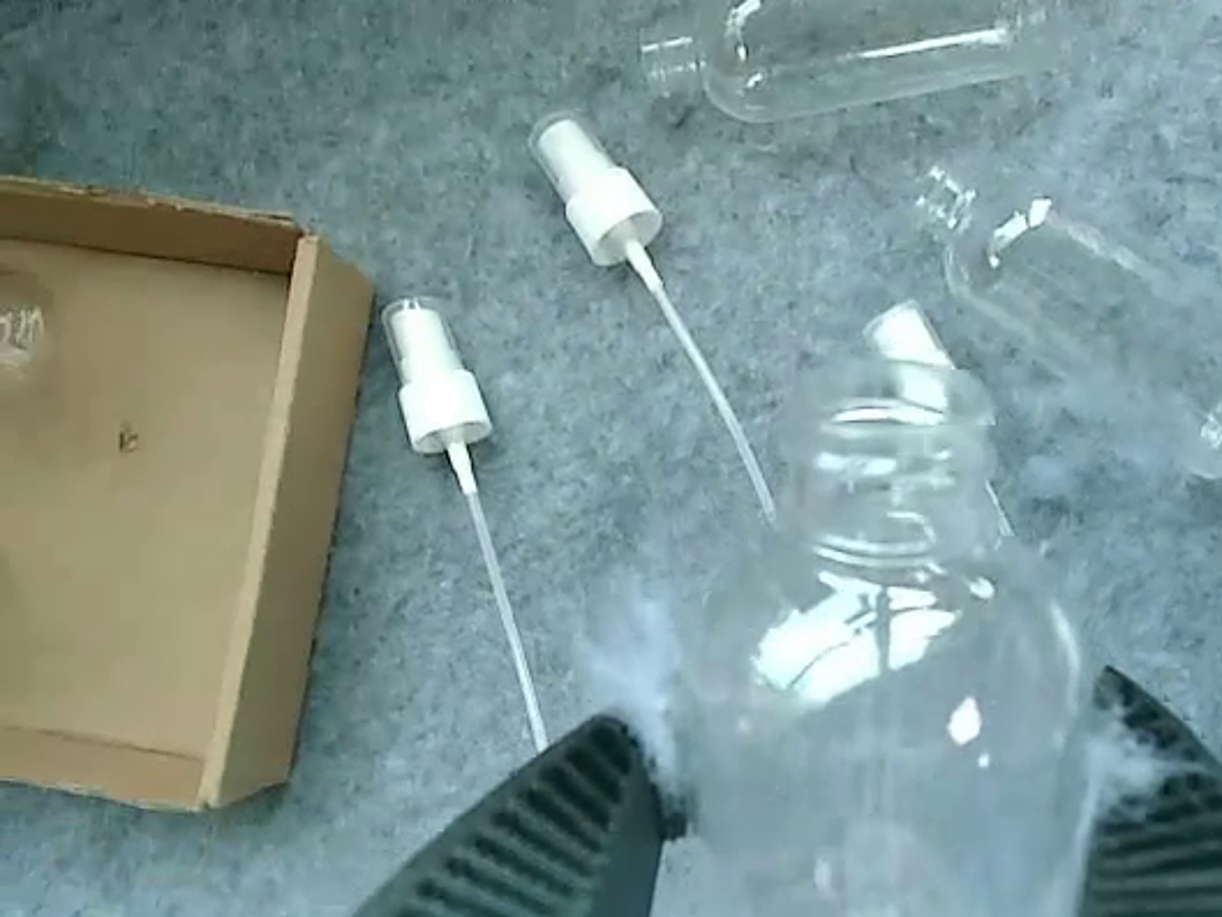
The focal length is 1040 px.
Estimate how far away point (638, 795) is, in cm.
11.8
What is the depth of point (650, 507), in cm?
30.4
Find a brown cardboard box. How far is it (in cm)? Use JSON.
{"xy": [273, 532], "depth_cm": 27.0}
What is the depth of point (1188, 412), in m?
0.295
